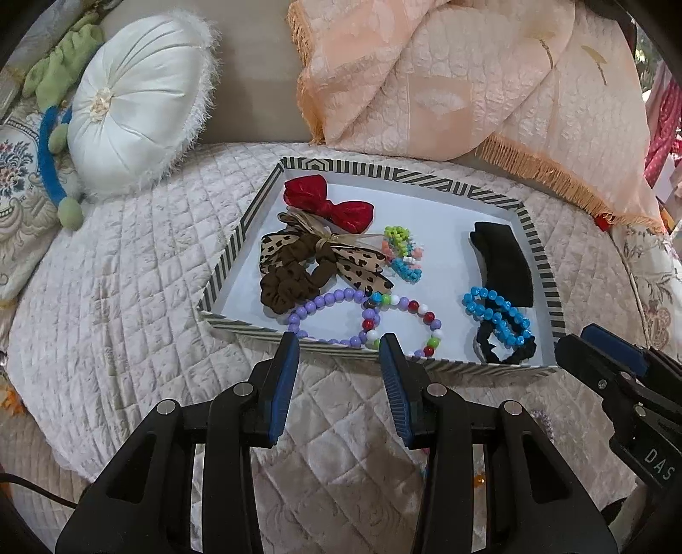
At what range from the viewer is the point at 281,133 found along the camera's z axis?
43.5 cm

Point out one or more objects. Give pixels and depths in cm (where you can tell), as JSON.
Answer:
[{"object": "black scrunchie", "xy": [507, 352], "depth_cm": 20.3}, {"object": "tray", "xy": [230, 260], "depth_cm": 23.2}, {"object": "multicolour bead bracelet", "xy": [403, 326]}]

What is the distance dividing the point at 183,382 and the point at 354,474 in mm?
157

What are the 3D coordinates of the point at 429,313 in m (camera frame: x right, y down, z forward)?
(0.081, 0.030, 0.219)

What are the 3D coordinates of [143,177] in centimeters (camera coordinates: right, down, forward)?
(-31.9, -16.8, 32.2)

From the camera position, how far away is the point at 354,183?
322mm

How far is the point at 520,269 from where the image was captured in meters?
0.21

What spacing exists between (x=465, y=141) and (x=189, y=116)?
42.9cm

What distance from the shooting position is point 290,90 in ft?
1.20

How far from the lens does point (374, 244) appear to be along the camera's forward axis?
245 mm

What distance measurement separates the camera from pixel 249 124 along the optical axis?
429mm

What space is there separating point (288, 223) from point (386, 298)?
12.1 cm

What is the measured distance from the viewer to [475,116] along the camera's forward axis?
0.29 m

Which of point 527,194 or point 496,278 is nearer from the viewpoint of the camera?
point 496,278

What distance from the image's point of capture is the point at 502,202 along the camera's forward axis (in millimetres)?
290

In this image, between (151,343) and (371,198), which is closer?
(151,343)

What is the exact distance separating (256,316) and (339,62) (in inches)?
13.64

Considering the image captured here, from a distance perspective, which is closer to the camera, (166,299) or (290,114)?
(166,299)
